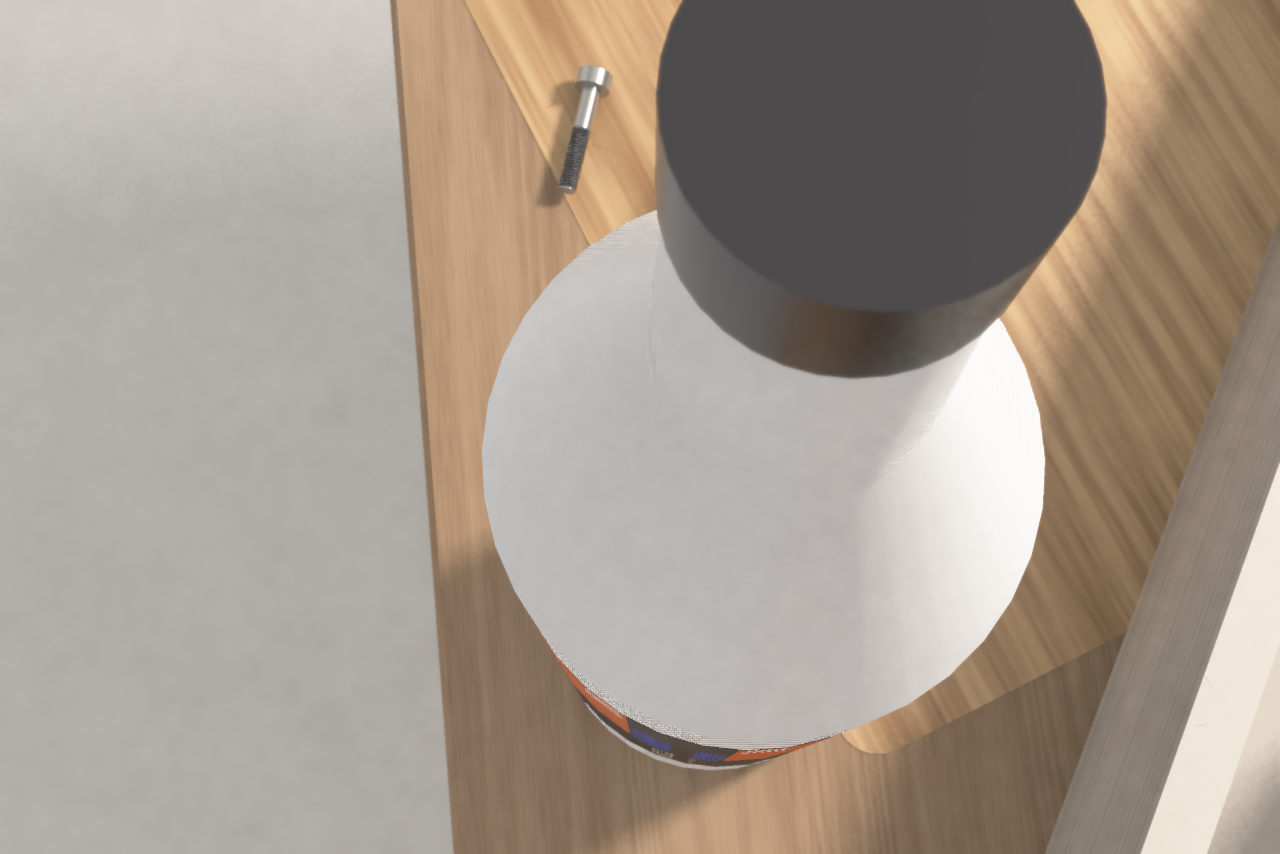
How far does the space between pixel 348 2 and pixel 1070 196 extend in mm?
1344

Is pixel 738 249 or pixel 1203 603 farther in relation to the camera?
pixel 1203 603

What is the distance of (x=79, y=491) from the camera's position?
4.217 ft

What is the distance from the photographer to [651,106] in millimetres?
432

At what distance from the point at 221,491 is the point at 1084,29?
1.231 m

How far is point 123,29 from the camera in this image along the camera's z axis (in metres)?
1.374

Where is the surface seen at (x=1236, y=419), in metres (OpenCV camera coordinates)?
(0.139, -0.002, 0.382)

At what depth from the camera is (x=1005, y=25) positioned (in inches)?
4.34

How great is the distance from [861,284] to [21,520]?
1.278 m

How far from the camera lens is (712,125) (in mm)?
109

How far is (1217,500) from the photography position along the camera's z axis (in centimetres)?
36.9

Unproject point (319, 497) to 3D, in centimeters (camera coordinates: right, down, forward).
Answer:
(-25.1, 5.5, 128.3)

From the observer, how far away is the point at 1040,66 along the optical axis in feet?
0.359

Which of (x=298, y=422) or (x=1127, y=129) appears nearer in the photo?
(x=1127, y=129)

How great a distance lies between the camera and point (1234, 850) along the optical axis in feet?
1.267

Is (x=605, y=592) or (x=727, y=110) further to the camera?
(x=605, y=592)
